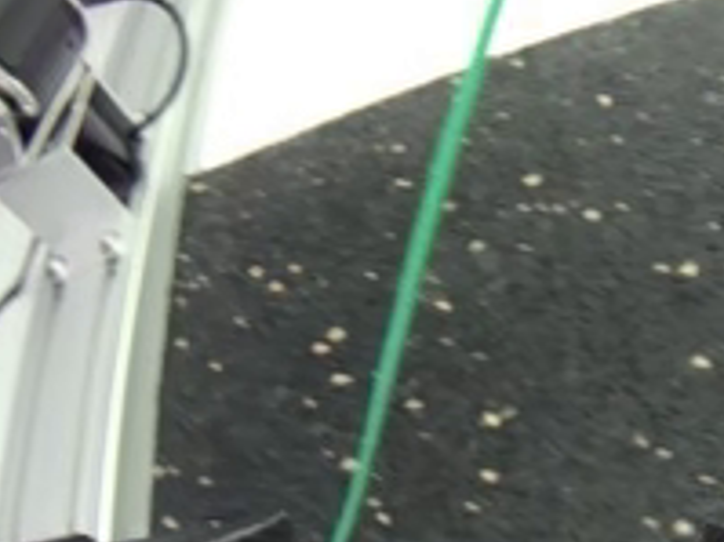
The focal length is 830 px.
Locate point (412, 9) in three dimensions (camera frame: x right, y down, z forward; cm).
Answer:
(2.8, -16.3, 49.9)

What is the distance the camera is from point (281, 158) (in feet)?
1.443

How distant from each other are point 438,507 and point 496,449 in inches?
1.14

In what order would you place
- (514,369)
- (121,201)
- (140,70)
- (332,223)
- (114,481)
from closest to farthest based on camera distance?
(514,369) → (114,481) → (332,223) → (121,201) → (140,70)

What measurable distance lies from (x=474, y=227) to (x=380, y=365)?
0.072 metres

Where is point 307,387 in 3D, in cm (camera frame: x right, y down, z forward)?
(-2.3, 4.8, 33.9)

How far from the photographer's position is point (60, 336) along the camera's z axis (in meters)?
0.405

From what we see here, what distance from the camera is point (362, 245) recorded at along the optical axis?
1.223 ft

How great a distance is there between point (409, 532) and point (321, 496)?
0.042 m

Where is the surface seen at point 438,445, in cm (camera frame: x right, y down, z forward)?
(2.7, 6.3, 29.3)

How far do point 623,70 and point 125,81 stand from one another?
13.43 inches

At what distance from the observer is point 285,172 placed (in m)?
0.432

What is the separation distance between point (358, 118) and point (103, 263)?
0.153 meters

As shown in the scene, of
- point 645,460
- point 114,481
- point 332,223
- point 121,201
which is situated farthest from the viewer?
point 121,201

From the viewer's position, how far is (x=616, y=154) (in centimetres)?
33.6

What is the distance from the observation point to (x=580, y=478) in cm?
26.0

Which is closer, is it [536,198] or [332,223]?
[536,198]

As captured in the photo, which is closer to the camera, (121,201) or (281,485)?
(281,485)

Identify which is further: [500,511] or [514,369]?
[514,369]

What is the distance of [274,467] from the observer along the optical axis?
323mm

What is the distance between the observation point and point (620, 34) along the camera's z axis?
0.381 meters

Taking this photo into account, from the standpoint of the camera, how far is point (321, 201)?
15.92 inches

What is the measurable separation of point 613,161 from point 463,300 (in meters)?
0.087
